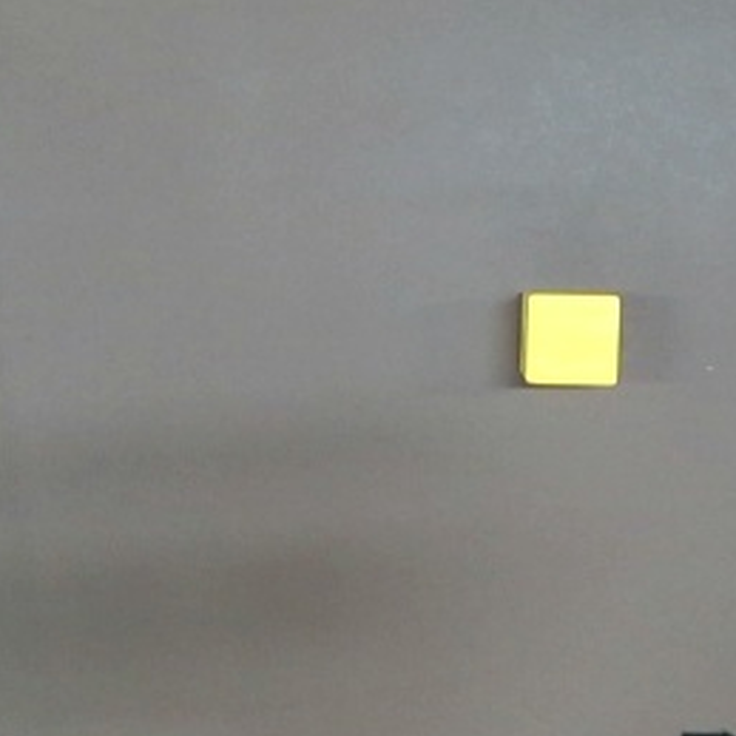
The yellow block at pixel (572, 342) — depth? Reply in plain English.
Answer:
The camera sees the yellow block at pixel (572, 342) at a depth of 61.9 centimeters.
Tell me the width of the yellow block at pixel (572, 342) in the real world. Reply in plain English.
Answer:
The real-world width of the yellow block at pixel (572, 342) is close to 5.6 centimeters.
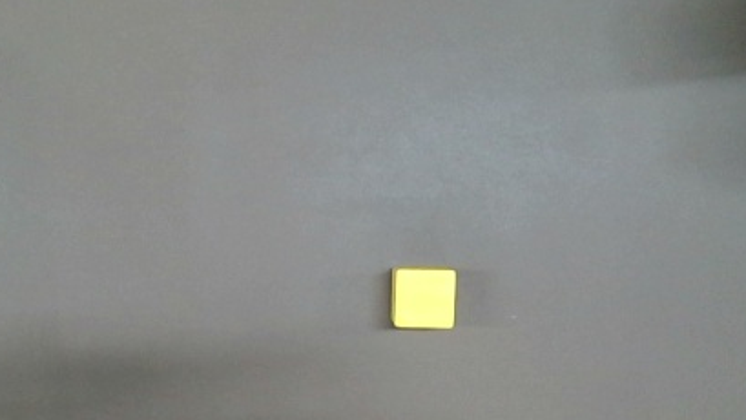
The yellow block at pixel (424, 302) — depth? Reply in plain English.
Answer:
The camera sees the yellow block at pixel (424, 302) at a depth of 61.5 centimeters.
